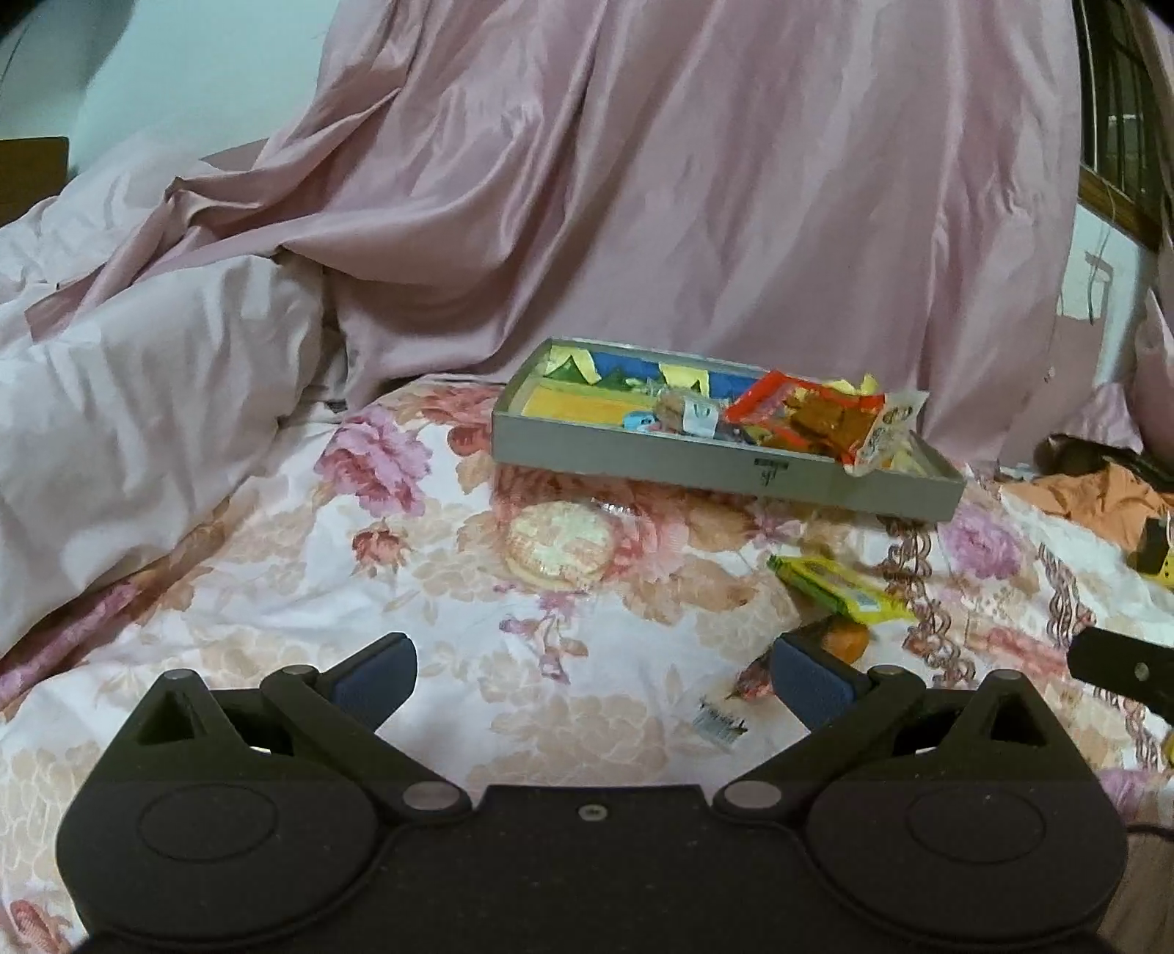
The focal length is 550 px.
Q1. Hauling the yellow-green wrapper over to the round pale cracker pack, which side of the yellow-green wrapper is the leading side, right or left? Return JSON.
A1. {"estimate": "left"}

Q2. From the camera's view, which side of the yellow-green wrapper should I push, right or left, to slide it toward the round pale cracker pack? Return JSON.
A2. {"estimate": "right"}

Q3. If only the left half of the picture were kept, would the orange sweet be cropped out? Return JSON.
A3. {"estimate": "yes"}

